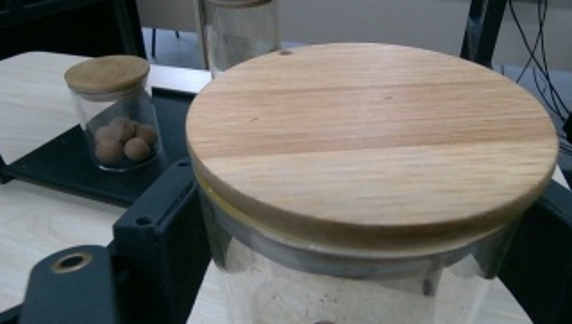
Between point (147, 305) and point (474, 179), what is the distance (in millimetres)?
61

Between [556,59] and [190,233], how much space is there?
5.782ft

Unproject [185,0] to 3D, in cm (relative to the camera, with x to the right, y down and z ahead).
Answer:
(-45.3, -72.7, 175.9)

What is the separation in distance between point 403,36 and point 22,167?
1506mm

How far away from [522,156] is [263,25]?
0.287 m

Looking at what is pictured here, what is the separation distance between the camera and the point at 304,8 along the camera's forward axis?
5.397ft

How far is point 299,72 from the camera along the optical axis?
8.6 centimetres

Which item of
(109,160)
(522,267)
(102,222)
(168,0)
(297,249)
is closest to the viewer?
(297,249)

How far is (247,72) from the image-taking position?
0.087 m

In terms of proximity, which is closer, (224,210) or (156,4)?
(224,210)

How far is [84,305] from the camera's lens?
5.6 cm

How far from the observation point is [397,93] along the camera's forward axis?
76 millimetres

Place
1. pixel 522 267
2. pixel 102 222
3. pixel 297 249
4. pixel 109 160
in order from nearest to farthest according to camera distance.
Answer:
pixel 297 249, pixel 522 267, pixel 102 222, pixel 109 160

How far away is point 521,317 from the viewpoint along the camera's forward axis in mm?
240

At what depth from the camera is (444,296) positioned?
0.059 meters

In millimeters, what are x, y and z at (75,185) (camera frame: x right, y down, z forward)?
(-177, 19, 341)

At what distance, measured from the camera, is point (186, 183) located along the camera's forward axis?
84 millimetres

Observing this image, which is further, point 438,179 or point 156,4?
point 156,4

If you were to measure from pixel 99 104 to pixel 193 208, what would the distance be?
0.289m

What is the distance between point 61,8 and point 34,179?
0.169 meters

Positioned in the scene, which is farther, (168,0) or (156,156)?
(168,0)

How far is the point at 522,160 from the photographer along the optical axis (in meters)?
0.059

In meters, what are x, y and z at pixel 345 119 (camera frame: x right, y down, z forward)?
(0.011, -0.008, 0.069)
